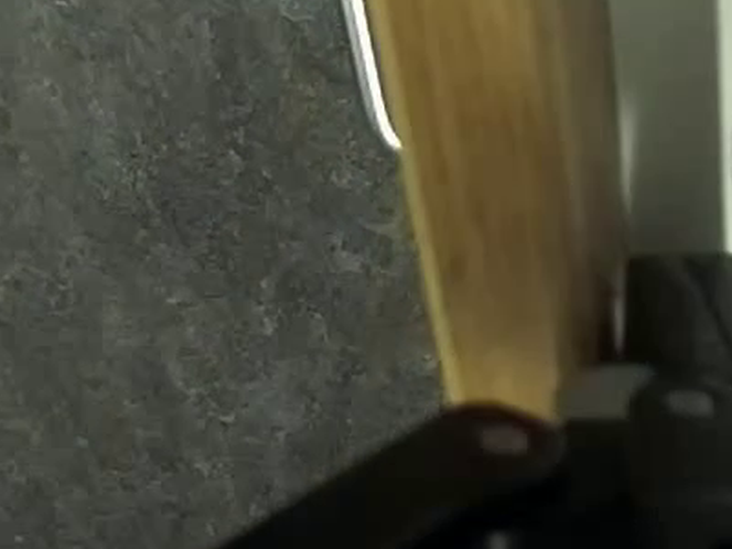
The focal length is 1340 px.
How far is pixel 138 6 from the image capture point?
1.22 metres

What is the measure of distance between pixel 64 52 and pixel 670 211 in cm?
117.7

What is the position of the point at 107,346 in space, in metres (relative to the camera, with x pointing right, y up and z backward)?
(-0.291, -0.080, -1.544)

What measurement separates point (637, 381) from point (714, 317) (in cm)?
1.4

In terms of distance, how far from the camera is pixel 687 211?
0.17 metres

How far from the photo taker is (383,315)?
138.9 centimetres

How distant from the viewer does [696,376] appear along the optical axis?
0.436 feet

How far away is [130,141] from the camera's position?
1.33 meters

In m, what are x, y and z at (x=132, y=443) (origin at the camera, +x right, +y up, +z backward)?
(-0.278, -0.201, -1.644)

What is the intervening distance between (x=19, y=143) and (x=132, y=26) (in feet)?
0.72

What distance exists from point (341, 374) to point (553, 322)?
1.32 m

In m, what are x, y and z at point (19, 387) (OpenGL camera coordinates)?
(-0.412, -0.132, -1.639)

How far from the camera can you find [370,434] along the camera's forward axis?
1.51 metres

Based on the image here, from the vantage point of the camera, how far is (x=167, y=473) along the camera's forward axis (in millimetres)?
1665

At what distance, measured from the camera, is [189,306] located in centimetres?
146.5

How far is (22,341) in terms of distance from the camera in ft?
5.19
